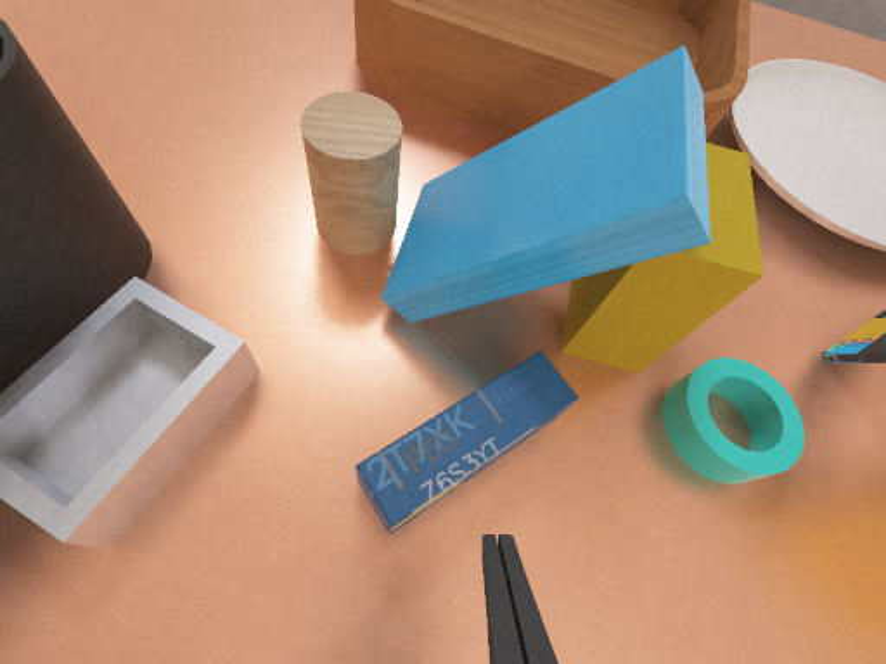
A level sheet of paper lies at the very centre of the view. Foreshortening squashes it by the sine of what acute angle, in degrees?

61°.

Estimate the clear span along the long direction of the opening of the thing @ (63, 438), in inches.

2.5 in.

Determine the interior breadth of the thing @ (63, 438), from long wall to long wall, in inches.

1.4 in.

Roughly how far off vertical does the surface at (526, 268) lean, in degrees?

0°.

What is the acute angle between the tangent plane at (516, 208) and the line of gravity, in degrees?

41°.

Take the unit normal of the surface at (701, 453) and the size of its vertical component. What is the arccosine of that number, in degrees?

89°.

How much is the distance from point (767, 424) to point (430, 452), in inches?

5.9 in.

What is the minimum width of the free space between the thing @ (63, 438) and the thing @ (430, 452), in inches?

2.3 in.

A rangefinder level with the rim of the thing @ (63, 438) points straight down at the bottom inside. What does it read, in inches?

0.8 in.

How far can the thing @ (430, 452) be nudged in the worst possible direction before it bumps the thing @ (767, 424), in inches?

2.0 in.

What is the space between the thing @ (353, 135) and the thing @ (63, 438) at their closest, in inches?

2.7 in.

